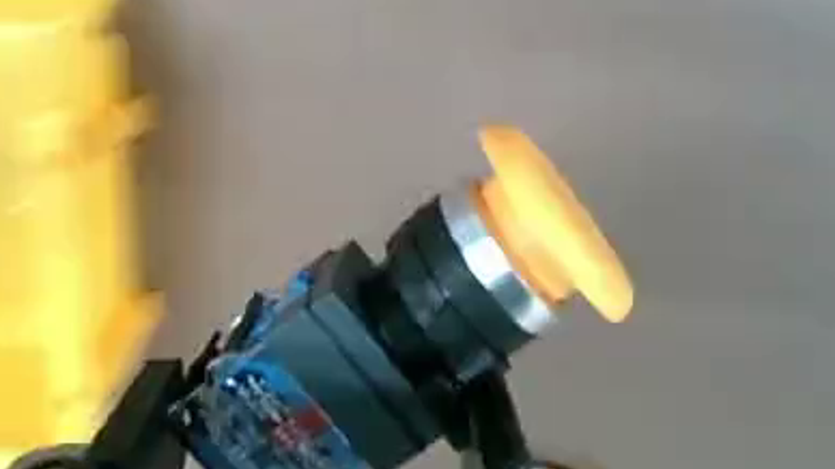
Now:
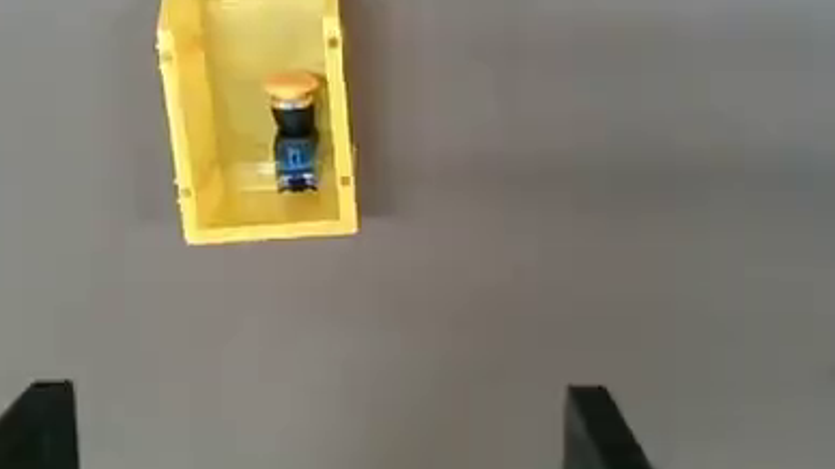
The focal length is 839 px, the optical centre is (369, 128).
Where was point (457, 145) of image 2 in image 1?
hidden
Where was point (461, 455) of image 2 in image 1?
out of view
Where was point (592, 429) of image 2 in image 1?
on the gripper
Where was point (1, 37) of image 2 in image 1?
out of view
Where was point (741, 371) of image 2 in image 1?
out of view
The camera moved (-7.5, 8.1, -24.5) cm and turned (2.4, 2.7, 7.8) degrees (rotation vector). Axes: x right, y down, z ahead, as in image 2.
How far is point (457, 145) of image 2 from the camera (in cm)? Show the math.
Match in image 1: hidden, so can't triangulate
Depth ≈ 60.8 cm
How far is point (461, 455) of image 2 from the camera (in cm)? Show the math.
Match in image 1: out of view, so can't triangulate
Depth ≈ 66.5 cm
